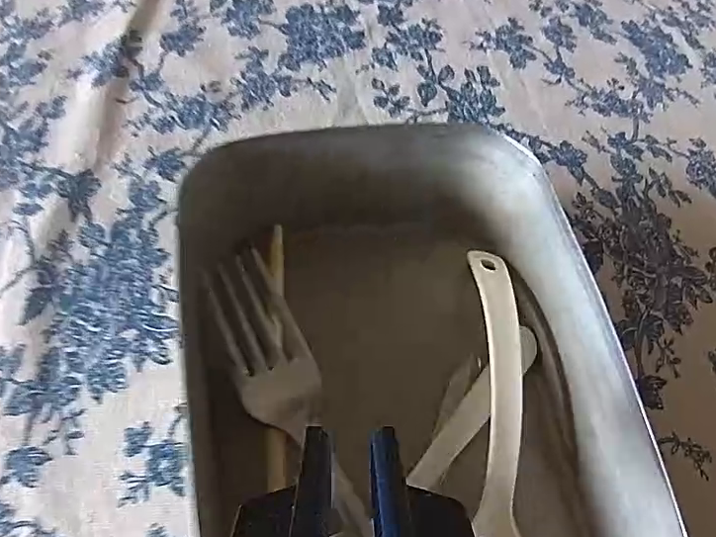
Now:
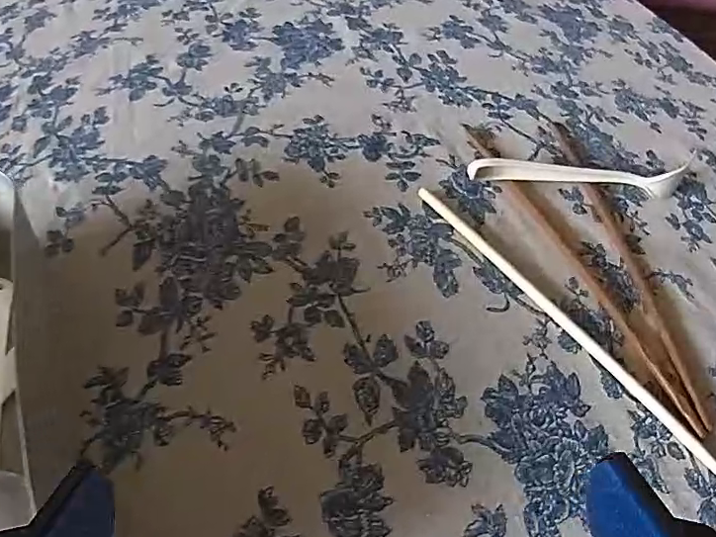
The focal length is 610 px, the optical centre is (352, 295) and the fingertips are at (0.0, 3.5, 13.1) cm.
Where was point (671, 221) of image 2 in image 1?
out of view
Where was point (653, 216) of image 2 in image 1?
out of view
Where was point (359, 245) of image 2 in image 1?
out of view
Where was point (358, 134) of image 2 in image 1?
out of view
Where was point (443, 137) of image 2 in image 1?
out of view
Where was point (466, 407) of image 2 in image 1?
out of view
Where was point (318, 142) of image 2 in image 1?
[711, 170]
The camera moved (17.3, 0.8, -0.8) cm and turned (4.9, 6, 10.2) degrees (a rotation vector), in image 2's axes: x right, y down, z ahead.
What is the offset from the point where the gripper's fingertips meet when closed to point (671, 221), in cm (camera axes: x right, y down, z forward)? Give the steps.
In image 1: out of view, so can't triangulate
Depth ≈ 30.7 cm
Right of the camera ≈ 18.0 cm
Down from the camera ≈ -4.2 cm
From the fingertips = (right, down, depth) − fingertips = (18.0, -4.2, 30.7) − (0.0, 3.5, 13.1) = (18.0, -7.7, 17.6) cm
Between the fingers? no
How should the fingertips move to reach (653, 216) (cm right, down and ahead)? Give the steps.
In image 1: out of view, so can't triangulate
Depth ≈ 30.8 cm
Right of the camera ≈ 16.8 cm
Down from the camera ≈ -4.4 cm
From the fingertips = (right, down, depth) − fingertips = (16.8, -4.4, 30.8) − (0.0, 3.5, 13.1) = (16.8, -7.9, 17.7) cm
Between the fingers? no
